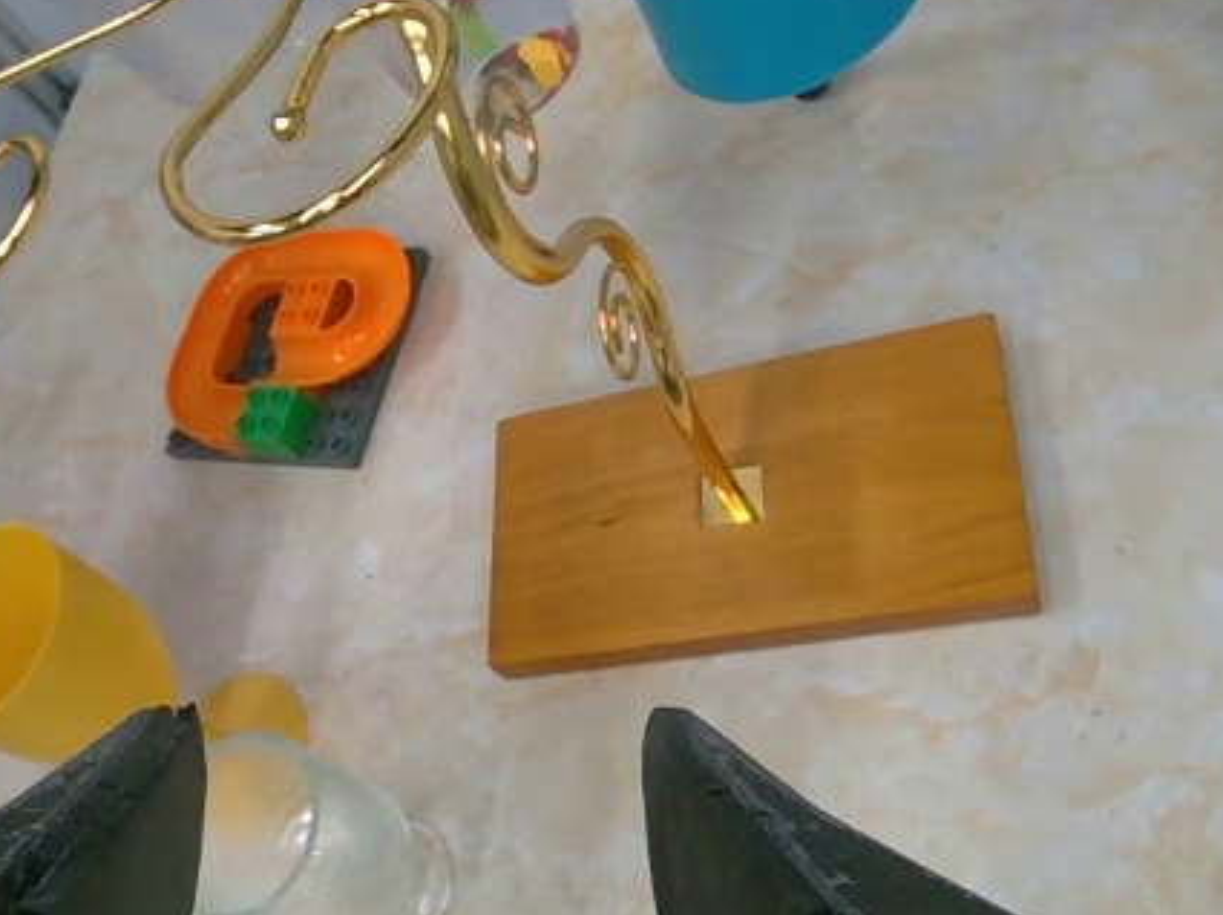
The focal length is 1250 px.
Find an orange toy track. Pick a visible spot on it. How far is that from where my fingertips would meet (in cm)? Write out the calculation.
Where the fingertips would meet: pixel (413, 735), depth ≈ 14.9 cm
Orange toy track: pixel (332, 274), depth ≈ 65.0 cm
Forward = object depth − fingertip depth = 65.0 − 14.9 = 50.1 cm
Right of the fingertips ≈ -5.6 cm
Down from the fingertips ≈ -17.1 cm
Distance = √(forward² + right² + down²) = √(50.1² + (-5.6)² + (-17.1)²) = 53.2 cm
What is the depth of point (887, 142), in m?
0.56
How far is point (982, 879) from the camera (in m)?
0.42
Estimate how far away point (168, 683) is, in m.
0.50
